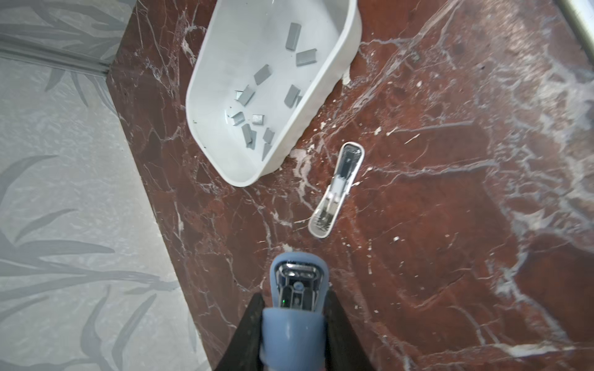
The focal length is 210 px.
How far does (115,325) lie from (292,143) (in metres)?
0.534

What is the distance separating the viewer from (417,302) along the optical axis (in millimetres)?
240

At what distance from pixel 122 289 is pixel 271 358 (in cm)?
59.4

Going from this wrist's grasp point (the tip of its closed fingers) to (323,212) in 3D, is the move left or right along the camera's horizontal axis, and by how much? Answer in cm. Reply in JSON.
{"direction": "right", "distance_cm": 3.4}

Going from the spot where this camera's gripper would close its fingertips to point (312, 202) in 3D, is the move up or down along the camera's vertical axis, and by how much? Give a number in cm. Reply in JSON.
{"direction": "up", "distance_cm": 2.8}

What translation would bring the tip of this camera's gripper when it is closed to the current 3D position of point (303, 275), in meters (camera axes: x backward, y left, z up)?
(-0.001, -0.004, 0.012)

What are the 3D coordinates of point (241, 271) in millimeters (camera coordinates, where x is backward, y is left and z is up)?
(-393, 102, -153)

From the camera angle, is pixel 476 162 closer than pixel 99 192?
Yes

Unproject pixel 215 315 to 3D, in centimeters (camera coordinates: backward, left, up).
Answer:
(-45.9, 17.8, -27.0)

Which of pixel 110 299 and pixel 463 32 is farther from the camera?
pixel 110 299

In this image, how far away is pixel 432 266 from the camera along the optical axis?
0.227 m

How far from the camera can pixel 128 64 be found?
0.494 m

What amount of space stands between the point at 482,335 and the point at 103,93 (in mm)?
912

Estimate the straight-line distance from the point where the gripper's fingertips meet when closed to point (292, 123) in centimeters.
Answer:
16.3

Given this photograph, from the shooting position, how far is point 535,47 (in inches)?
6.53

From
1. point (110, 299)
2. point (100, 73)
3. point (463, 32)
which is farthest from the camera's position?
point (100, 73)

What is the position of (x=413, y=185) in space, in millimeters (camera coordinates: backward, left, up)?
(-224, -127, -1)

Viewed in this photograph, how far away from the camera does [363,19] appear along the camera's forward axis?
8.88 inches

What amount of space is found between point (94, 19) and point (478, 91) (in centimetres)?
78.5

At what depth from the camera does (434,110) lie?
0.205m

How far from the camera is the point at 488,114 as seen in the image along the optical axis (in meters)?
0.186

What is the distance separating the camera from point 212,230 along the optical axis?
0.421 m

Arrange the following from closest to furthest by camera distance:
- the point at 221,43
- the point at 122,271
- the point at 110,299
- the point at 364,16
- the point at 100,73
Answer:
the point at 364,16
the point at 221,43
the point at 110,299
the point at 122,271
the point at 100,73

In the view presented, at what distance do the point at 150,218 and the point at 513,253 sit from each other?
701mm

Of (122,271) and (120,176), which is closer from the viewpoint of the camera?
(122,271)

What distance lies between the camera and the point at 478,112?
18.9 centimetres

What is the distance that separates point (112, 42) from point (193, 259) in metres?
0.595
